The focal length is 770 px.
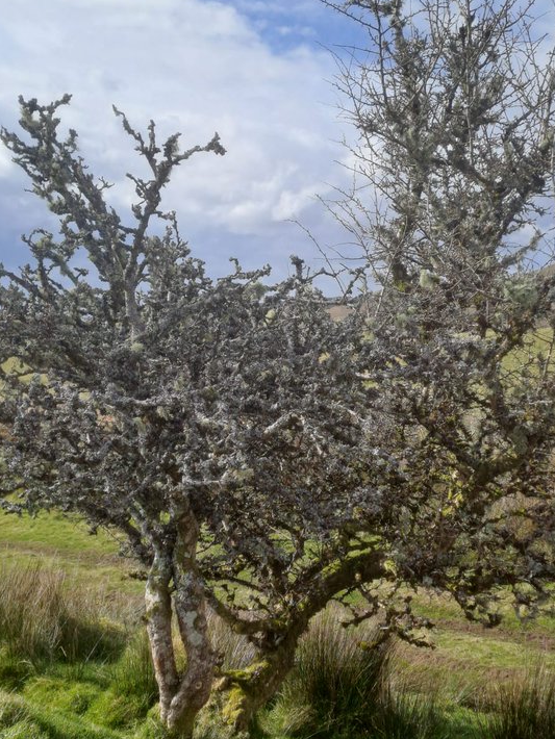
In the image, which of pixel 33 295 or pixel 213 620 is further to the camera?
pixel 213 620

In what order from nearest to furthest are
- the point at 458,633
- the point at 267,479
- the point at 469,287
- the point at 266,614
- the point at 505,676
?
the point at 267,479 → the point at 469,287 → the point at 266,614 → the point at 505,676 → the point at 458,633

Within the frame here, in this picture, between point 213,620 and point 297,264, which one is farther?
point 213,620

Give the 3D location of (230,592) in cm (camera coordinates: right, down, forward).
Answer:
(-41, 196, 665)

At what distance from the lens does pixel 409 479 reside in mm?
5029

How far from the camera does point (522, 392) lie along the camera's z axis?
5255 mm

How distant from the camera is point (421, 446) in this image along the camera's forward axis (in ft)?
17.3

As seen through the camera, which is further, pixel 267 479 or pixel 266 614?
pixel 266 614

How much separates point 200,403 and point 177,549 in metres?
1.13

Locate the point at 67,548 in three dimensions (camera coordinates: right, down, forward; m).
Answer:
(-4.35, 3.72, 15.86)

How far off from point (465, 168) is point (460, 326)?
1.55m

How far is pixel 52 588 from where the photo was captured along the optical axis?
990 cm

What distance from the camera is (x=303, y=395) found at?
4328mm

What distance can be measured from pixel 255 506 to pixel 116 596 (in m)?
7.87

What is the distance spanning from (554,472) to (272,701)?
390 cm

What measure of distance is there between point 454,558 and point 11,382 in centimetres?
309

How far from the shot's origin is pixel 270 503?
4708 millimetres

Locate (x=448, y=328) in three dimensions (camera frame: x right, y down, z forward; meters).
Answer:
(1.12, -0.26, 5.06)

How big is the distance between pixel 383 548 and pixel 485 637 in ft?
18.1

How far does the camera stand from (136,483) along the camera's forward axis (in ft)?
14.1

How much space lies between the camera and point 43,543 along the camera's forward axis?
16151 mm

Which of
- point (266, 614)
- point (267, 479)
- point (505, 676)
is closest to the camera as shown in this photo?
point (267, 479)

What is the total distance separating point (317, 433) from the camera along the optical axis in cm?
383
